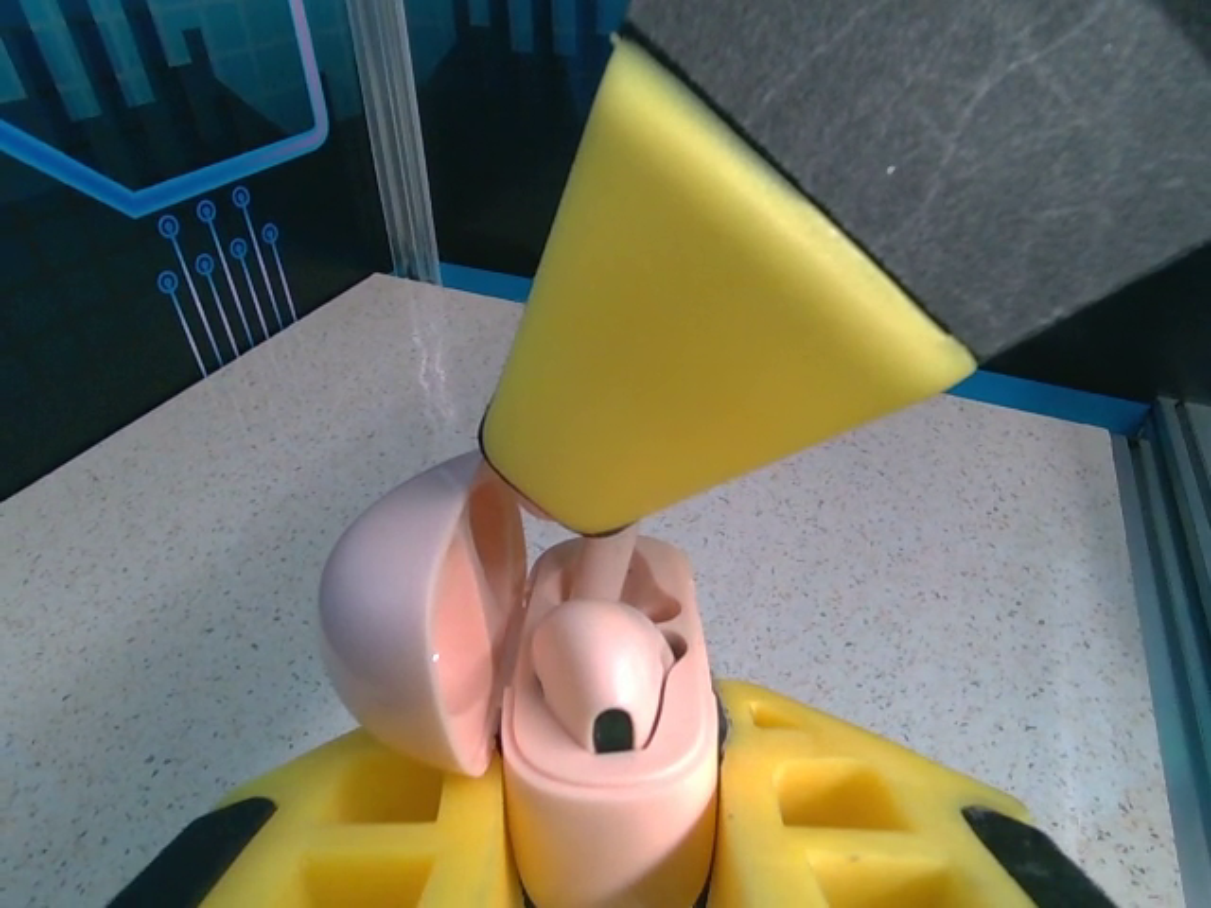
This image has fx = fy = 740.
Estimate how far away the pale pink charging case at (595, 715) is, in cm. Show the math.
Physical size ≈ 4.5 cm
Edge pixels: (385, 498), (713, 836)
Apparent size = √((713 − 385)² + (836 − 498)²) = 471 px
Distance = focal length × physical size / apparent size = 740 × 4.5 / 471 = 7.1 cm
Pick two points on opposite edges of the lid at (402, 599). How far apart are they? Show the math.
Physical size ≈ 2.0 cm
Edge pixels: (323, 582), (519, 624)
Apparent size = √((519 − 323)² + (624 − 582)²) = 200 px
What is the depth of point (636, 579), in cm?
8.5
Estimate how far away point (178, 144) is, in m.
0.564
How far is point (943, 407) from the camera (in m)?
0.590
